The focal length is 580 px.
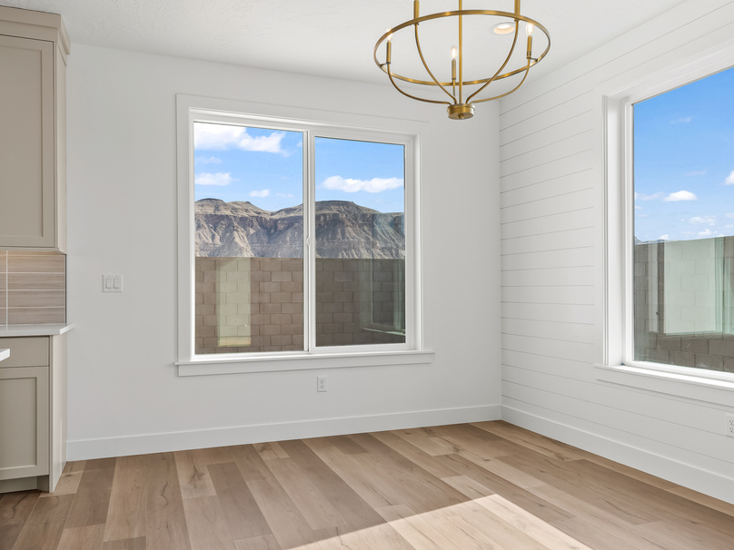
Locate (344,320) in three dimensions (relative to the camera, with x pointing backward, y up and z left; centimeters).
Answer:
(-450, -36, 17)

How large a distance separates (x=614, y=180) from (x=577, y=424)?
1.65 meters

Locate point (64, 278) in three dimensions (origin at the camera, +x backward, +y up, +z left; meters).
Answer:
(-3.67, -0.02, 1.89)

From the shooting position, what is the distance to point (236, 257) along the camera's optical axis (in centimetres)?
426

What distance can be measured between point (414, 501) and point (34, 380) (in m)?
2.11

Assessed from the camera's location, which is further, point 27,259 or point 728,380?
point 27,259

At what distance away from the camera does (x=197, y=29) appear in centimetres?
356

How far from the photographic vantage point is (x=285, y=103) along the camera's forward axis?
4.27 m

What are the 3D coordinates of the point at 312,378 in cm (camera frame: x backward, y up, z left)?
(-427, -76, 40)

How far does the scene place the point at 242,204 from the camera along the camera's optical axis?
4288 millimetres

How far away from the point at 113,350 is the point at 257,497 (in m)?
1.47

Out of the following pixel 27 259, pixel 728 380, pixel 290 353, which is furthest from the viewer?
pixel 290 353

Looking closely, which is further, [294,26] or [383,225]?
[383,225]

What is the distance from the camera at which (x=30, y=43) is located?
3344 mm

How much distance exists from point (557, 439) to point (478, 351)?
0.95 metres

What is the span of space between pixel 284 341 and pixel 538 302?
191 cm

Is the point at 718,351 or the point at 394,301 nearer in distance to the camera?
the point at 718,351

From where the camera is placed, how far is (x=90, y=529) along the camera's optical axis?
2.65 m

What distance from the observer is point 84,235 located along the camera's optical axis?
3759 mm

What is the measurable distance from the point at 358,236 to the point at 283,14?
1737 millimetres

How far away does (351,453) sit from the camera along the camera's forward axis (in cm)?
383

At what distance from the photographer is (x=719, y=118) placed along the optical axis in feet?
10.3

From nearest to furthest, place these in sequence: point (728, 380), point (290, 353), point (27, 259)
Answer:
1. point (728, 380)
2. point (27, 259)
3. point (290, 353)
